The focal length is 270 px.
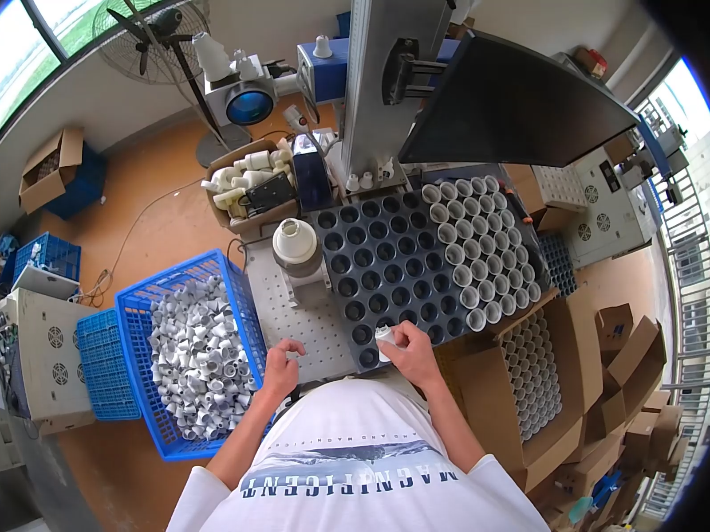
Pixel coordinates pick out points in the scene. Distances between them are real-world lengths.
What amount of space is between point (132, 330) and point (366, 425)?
1339mm

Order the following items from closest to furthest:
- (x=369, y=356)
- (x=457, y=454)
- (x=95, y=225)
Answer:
1. (x=457, y=454)
2. (x=369, y=356)
3. (x=95, y=225)

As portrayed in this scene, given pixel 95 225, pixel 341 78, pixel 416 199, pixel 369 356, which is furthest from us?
pixel 95 225

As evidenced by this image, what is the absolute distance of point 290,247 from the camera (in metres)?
0.365

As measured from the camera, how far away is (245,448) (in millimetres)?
343

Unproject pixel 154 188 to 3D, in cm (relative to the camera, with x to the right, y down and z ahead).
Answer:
(-137.7, -57.0, 147.0)

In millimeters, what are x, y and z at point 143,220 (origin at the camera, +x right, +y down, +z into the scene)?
(-1448, -338, 1449)

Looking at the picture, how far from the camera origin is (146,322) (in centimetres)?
115.9

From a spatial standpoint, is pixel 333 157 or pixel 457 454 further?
pixel 333 157

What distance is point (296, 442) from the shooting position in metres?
0.271

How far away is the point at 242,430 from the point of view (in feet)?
1.206

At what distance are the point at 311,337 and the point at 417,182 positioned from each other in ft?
1.623

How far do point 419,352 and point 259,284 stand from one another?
0.406 meters

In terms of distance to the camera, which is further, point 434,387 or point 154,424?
point 154,424

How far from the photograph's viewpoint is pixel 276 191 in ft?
1.906

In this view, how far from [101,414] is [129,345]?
0.555 meters

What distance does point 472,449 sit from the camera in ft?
1.170

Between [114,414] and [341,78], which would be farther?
[114,414]

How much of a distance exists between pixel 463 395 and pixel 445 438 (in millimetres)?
507

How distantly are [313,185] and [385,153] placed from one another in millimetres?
369

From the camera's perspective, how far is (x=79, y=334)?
2.890 feet

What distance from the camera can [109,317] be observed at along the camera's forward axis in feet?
3.169

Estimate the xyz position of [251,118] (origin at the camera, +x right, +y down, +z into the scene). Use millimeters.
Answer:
(-175, -265, 407)
